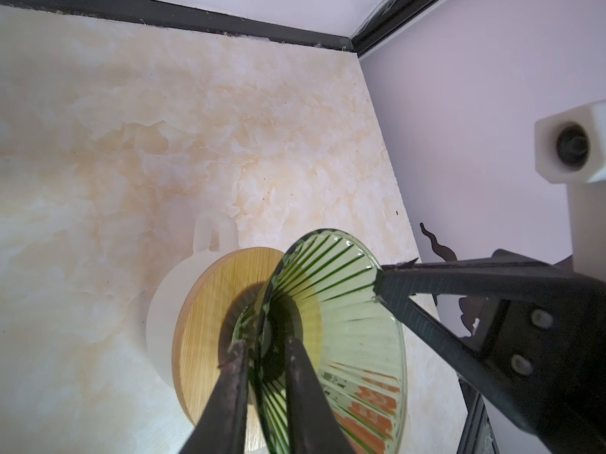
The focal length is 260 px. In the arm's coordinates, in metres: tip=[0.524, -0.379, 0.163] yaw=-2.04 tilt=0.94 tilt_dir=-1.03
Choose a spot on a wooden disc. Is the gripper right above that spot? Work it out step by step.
Wooden disc: at (207, 310)
Going straight down, the gripper lands at: (207, 340)
Gap right in the picture: about -0.001 m
Gap up in the picture: about 0.014 m
Picture right, in the arm's axes = (cos(yaw), sin(yaw)) = (cos(-2.04), sin(-2.04)) = (-0.452, -0.892)
Picture up, in the arm's axes = (-sin(yaw), cos(yaw)) = (0.892, -0.452)
Move = gap right * picture right + gap up * picture up = -0.001 * (-0.452, -0.892) + 0.014 * (0.892, -0.452) = (0.013, -0.005) m
New position = tip + move = (0.524, -0.379) + (0.013, -0.005) = (0.537, -0.384) m
Distance to move = sqrt(0.013^2 + (-0.005)^2) = 0.014 m
Lined up (within 0.02 m)? 0.014 < 0.02, so yes
